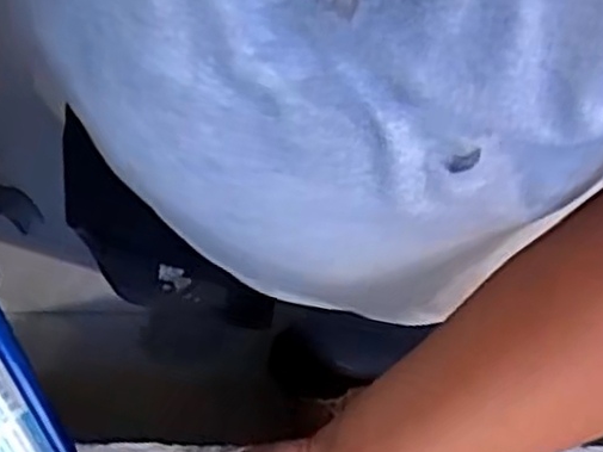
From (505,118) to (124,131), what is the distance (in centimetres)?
19.6

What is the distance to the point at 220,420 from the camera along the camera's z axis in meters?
1.389

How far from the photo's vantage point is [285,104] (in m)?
0.379

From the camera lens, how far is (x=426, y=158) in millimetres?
395

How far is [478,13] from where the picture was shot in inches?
11.39

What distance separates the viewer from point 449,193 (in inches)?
16.35

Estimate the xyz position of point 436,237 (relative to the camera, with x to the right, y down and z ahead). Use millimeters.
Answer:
(68, 7, 442)

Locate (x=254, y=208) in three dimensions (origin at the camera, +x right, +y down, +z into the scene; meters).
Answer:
(-0.025, -0.008, 0.441)

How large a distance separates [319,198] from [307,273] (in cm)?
10.8

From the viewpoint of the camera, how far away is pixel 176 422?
139.8 cm

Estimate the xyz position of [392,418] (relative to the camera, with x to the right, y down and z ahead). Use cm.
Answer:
(4.6, 10.0, 44.4)

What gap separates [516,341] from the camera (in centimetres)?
42.3

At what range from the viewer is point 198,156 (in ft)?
1.398

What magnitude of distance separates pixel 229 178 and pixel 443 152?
0.107 m

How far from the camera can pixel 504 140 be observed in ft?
1.310
